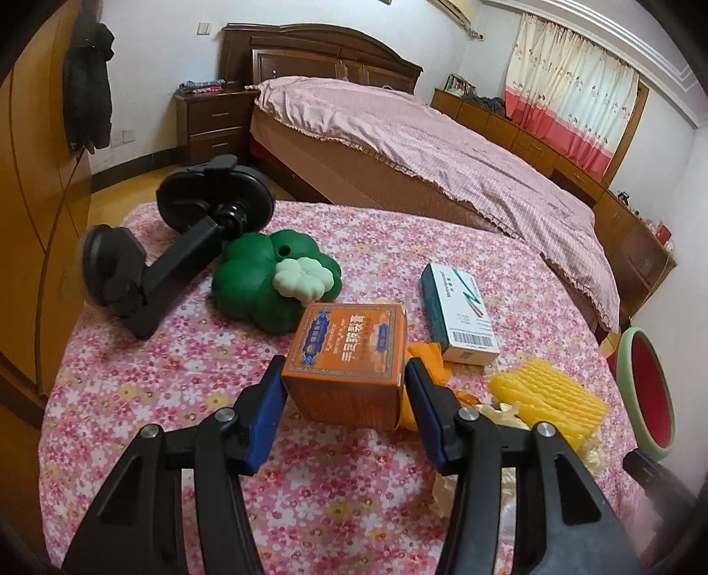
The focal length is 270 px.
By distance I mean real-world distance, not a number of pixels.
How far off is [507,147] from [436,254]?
9.916ft

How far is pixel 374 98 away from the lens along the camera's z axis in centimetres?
150.1

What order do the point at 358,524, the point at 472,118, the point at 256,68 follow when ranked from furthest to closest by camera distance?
1. the point at 472,118
2. the point at 256,68
3. the point at 358,524

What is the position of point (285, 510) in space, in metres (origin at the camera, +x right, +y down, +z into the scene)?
(-0.033, 0.110, 0.102)

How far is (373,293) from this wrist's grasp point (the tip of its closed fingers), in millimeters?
98

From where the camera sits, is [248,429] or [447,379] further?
[447,379]

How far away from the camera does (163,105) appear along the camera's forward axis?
3.451 feet

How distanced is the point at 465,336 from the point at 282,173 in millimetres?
1367

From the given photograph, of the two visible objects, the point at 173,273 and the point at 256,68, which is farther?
the point at 256,68

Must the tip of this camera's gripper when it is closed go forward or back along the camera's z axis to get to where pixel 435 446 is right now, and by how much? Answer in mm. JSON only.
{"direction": "back", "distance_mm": 59}

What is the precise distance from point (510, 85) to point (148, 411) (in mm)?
3630

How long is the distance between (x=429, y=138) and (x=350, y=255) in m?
1.175

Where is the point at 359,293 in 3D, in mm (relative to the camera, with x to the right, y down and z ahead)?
(7, 1, 216)

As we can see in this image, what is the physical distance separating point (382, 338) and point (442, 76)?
3732mm

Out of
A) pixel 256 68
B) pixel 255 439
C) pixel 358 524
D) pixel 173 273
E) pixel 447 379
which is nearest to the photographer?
pixel 255 439

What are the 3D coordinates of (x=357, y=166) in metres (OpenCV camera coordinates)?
(0.024, -0.465, 0.929)

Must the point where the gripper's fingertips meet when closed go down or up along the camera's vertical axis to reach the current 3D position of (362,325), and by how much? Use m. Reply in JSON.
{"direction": "up", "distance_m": 0.021}

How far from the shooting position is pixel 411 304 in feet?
0.721

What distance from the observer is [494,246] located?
0.334 meters

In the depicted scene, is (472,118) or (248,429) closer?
(248,429)

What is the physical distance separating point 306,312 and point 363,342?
0.033 meters

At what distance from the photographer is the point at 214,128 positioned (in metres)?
1.171

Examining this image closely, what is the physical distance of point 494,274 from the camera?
0.946 ft

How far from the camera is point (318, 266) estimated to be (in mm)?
174

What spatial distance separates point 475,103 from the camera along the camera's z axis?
232.4 cm

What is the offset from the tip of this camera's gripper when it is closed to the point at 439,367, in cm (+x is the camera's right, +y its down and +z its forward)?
(5.7, 1.3, 3.3)

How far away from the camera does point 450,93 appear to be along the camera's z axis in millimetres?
2464
